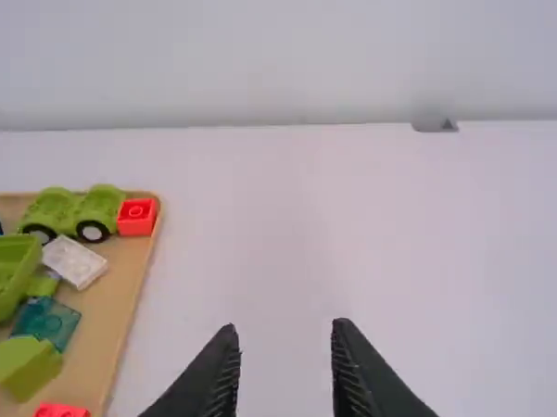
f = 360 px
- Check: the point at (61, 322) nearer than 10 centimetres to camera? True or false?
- False
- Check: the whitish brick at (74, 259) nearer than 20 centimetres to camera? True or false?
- False
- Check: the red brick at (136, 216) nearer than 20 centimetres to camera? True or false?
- False
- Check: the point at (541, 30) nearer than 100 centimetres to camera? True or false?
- True
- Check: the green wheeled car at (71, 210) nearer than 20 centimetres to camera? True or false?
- False
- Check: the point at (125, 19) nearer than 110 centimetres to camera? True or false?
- True
